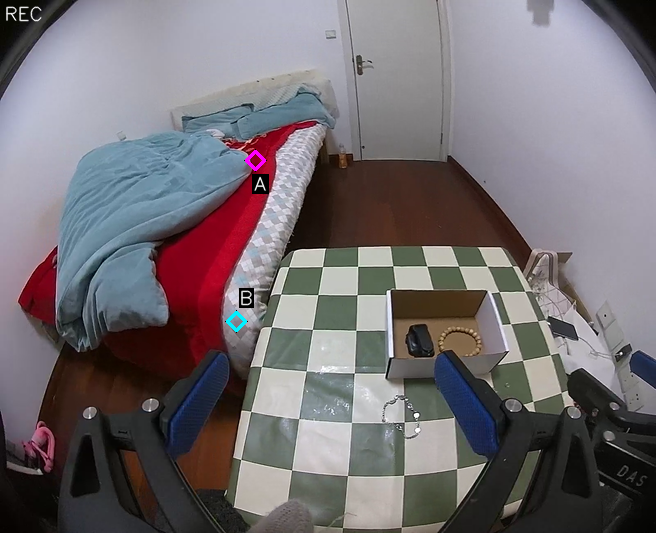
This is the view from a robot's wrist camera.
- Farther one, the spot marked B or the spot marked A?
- The spot marked A.
